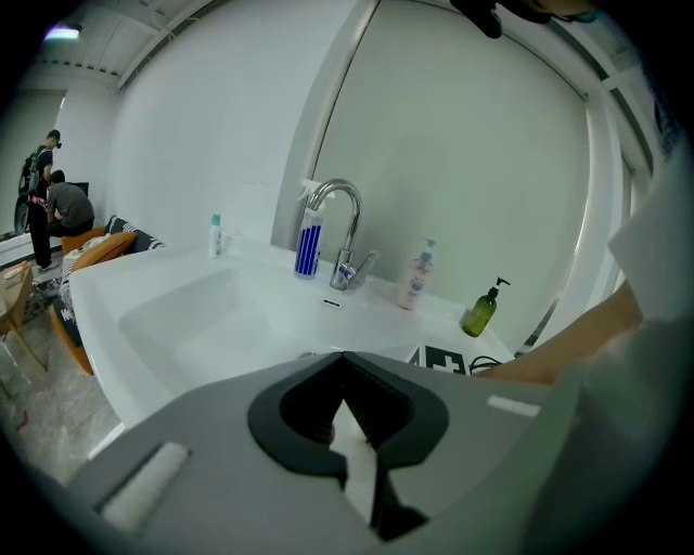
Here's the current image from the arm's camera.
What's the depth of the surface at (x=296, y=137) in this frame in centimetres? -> Approximately 42.5cm
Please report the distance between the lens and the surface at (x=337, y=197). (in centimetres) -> Approximately 59.8cm
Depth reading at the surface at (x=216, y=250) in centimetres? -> Approximately 41.6cm
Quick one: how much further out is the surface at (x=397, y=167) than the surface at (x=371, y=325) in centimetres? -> Approximately 13.9cm
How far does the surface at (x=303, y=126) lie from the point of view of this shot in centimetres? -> Approximately 42.5cm
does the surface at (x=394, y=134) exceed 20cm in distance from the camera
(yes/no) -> Yes
